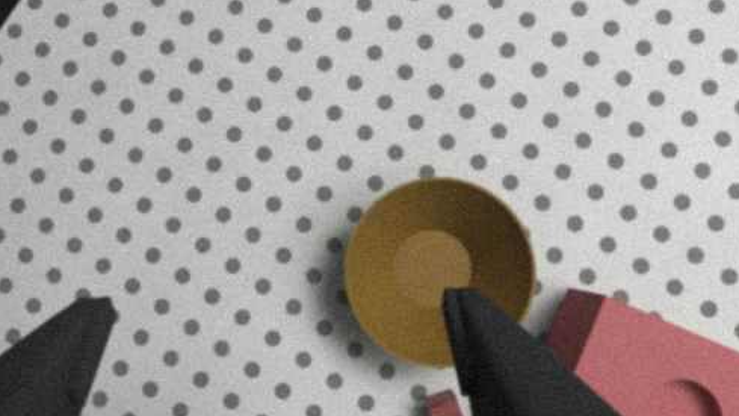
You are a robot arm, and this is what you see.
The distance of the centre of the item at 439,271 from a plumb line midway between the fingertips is 5.2 cm.
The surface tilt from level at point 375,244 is 57 degrees.
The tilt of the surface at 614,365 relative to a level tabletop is 0 degrees.
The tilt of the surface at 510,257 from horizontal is 57 degrees.
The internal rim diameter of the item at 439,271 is 9.2 cm.
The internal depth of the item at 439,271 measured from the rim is 3.8 cm.
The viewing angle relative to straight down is 4 degrees.
